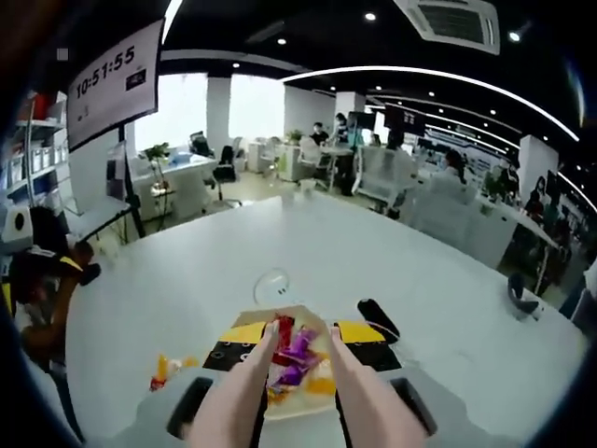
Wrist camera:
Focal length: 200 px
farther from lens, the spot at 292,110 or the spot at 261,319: spot at 292,110
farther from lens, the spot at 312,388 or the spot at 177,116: spot at 177,116
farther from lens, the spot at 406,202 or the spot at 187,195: spot at 187,195
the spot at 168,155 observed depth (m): 2.02
